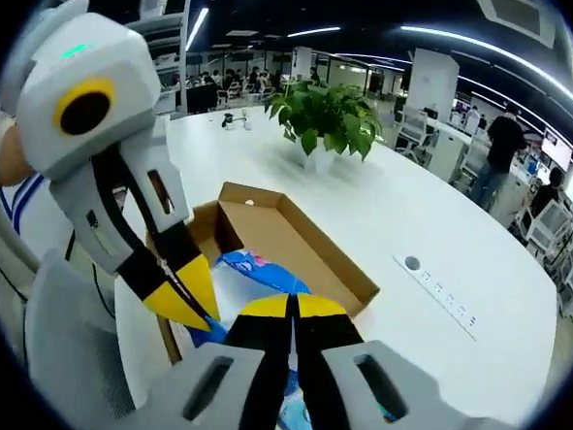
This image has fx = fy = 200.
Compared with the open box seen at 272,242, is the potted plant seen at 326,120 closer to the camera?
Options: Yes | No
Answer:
No
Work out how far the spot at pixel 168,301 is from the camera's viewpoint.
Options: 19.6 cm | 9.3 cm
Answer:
9.3 cm
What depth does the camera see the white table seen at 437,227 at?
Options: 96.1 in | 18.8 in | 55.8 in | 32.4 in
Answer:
18.8 in
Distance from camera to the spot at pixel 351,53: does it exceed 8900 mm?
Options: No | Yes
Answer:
No
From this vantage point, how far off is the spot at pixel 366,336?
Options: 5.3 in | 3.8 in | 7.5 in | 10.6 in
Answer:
10.6 in
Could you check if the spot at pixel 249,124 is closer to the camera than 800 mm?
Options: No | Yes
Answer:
No
